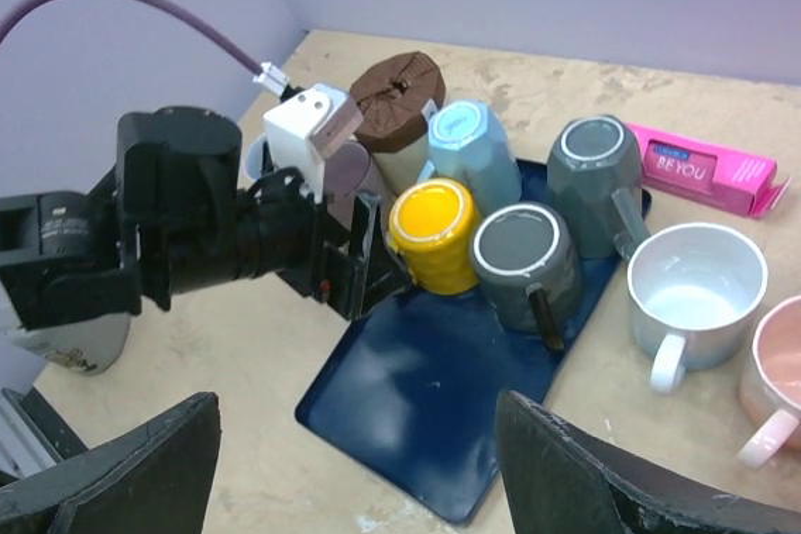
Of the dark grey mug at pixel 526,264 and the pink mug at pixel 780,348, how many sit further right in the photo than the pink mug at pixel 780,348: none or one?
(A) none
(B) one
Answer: A
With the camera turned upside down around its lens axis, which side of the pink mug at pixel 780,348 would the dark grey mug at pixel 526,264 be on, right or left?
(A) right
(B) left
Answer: A
